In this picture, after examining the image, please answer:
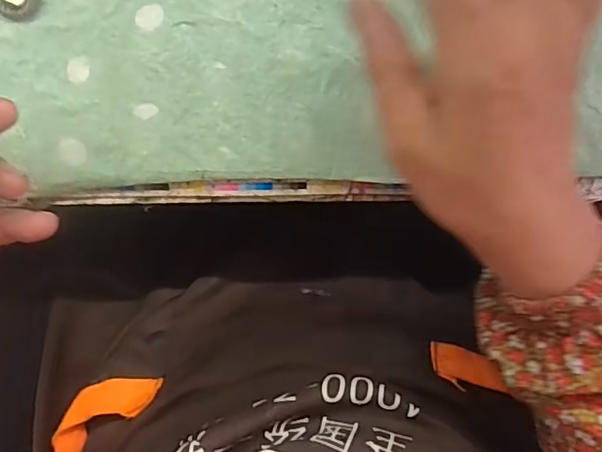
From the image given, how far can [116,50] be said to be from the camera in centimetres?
30.2

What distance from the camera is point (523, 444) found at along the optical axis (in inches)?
14.23

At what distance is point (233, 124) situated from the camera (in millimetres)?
305

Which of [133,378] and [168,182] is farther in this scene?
[133,378]

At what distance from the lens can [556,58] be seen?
0.643 ft

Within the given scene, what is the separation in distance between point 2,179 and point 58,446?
0.742 feet

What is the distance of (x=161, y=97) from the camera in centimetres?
30.4

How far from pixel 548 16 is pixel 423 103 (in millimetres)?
53

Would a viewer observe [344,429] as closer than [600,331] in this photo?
No

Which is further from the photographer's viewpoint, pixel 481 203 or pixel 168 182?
pixel 168 182

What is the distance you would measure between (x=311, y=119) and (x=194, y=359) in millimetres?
186

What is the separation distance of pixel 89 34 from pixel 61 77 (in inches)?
1.11

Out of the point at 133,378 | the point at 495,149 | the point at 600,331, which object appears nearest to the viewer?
the point at 495,149

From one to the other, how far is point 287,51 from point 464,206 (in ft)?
0.47

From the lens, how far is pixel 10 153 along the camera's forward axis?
306 millimetres

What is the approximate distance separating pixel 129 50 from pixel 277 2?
86 millimetres

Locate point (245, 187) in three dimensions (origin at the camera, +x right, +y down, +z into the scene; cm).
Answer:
(-3.2, -2.3, 31.6)

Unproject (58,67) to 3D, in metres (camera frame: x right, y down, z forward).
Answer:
(-0.134, -0.088, 0.303)

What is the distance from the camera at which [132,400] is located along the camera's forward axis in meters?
0.36

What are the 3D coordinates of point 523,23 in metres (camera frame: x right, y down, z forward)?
(0.078, -0.071, 0.189)

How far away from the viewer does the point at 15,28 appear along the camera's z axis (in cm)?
30.1

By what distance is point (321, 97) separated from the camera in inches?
11.88

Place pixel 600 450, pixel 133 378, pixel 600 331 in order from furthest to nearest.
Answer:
pixel 133 378
pixel 600 450
pixel 600 331
